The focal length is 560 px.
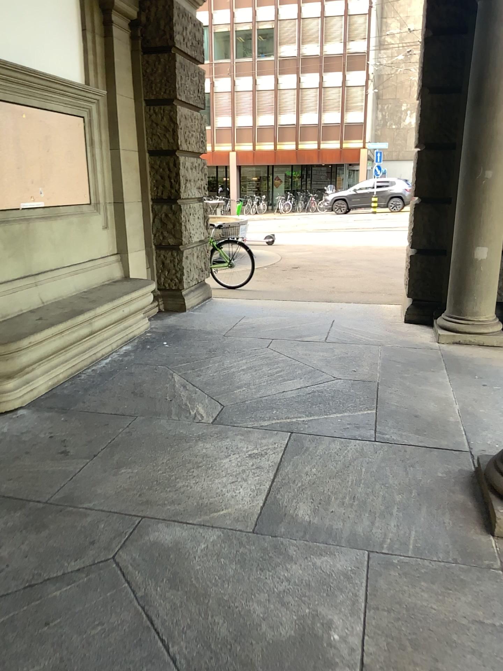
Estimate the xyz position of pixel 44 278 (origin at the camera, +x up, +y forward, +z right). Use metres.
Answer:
(0.40, 4.45, -1.64)

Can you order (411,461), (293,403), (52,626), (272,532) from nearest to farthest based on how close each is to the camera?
(52,626) → (272,532) → (411,461) → (293,403)

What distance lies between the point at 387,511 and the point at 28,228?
3.34 metres

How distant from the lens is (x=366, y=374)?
167 inches

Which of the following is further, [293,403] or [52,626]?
[293,403]

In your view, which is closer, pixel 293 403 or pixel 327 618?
pixel 327 618

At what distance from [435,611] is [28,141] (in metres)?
4.08

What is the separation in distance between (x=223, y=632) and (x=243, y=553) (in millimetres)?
413

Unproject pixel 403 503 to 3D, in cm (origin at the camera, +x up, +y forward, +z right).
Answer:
(-81, 257, 70)

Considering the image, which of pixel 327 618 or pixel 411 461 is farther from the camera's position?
pixel 411 461

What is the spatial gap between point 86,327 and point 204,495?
7.19ft

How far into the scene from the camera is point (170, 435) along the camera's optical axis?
128 inches

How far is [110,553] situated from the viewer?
2.23 meters

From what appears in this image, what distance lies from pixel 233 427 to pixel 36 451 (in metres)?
1.11

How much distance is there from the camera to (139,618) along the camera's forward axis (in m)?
1.89

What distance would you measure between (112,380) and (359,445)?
6.33ft

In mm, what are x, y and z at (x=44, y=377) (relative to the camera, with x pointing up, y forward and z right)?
(-346, 3918, -1444)

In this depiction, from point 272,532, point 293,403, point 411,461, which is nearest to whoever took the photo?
point 272,532

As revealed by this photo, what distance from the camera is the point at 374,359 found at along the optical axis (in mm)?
4582

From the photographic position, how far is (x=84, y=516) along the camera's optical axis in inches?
97.1

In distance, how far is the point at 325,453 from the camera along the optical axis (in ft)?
10.00

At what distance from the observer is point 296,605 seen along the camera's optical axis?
77.0 inches

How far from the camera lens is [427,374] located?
4246 millimetres
